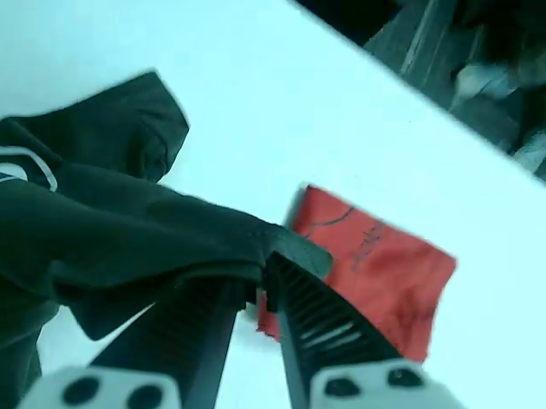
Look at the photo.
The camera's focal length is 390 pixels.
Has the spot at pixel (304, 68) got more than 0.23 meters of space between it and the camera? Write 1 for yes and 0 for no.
1
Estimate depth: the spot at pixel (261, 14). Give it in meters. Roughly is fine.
I'd say 0.40 meters.
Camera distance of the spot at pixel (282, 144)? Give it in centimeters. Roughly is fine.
Estimated at 38 centimeters.
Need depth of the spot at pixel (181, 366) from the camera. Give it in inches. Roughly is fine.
3 inches from the camera.
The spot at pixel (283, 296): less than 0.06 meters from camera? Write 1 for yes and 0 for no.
0
